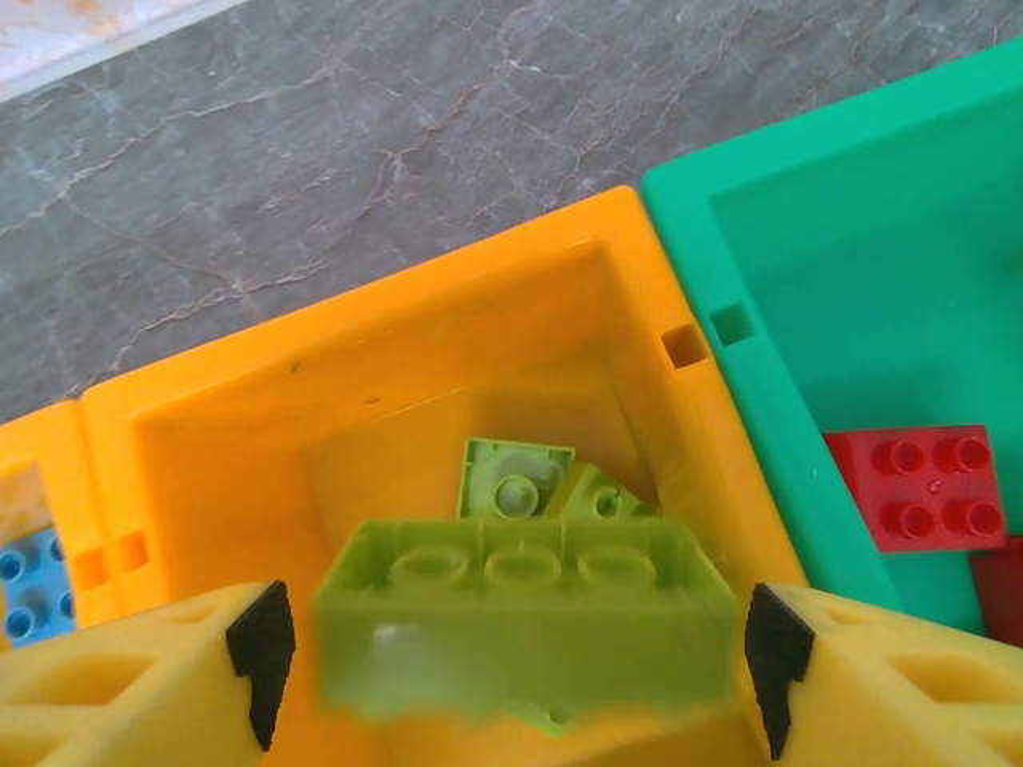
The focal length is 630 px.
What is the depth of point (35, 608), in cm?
17.5
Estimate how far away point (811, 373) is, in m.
0.187
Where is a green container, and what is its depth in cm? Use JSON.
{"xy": [831, 162], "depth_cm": 12.4}
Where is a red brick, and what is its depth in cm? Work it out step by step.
Pixel: (919, 480)
Edge pixels: (913, 429), (918, 550)
Apparent span = √((918 - 913)² + (550 - 429)²) = 121 px
Physical span ≈ 3.1 cm
Depth = focal length × physical span / apparent span = 630 × 3.1 / 121 = 16.1 cm
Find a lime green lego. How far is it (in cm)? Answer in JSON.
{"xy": [526, 617], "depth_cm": 9.6}
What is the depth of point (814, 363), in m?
0.187
